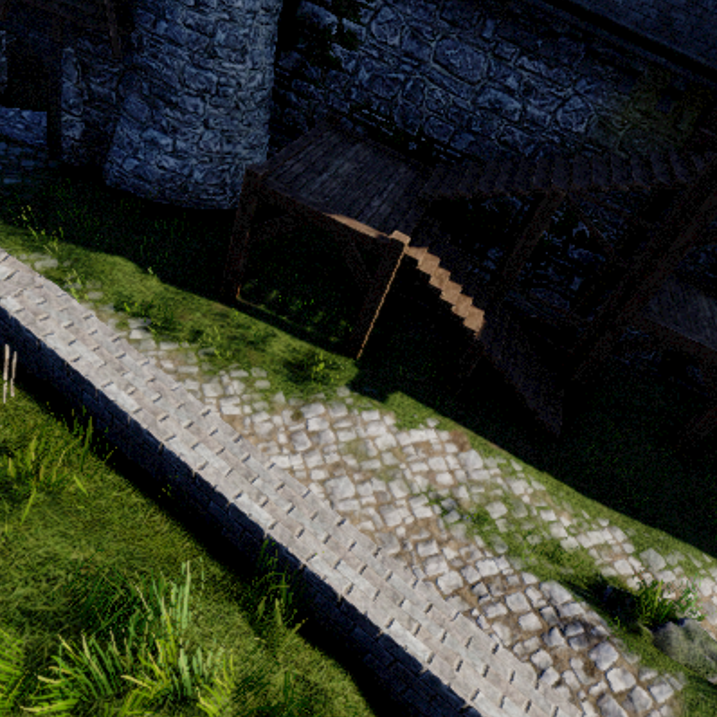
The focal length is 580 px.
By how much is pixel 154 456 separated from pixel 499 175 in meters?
9.37

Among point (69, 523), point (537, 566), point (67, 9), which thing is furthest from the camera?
point (67, 9)

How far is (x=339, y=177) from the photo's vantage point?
1187 cm

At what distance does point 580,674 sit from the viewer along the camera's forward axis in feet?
28.3

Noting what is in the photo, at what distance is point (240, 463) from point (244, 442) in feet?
0.70

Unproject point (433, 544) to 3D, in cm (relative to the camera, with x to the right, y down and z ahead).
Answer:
(132, 309, 1005)

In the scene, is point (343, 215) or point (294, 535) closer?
point (294, 535)

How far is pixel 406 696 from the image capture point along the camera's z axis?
15.3ft

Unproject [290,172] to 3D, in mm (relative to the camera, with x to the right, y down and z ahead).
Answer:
(-1313, -3773, 11419)

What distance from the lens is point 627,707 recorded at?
27.2 ft

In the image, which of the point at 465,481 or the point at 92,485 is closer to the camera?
the point at 92,485

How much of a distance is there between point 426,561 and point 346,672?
5.42 metres

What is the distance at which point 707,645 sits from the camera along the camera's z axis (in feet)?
30.0

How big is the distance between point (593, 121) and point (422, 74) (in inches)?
171

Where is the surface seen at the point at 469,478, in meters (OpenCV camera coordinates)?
(2.18, 2.25, 11.23)

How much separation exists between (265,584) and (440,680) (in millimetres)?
1539

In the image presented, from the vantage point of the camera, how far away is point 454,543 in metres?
10.1

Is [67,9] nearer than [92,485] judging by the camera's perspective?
No

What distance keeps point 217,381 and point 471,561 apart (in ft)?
18.6

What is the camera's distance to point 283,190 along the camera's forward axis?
35.3ft

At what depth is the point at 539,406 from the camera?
483 inches

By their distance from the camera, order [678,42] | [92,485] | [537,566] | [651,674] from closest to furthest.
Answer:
[92,485] → [651,674] → [537,566] → [678,42]

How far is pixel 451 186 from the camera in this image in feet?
39.4
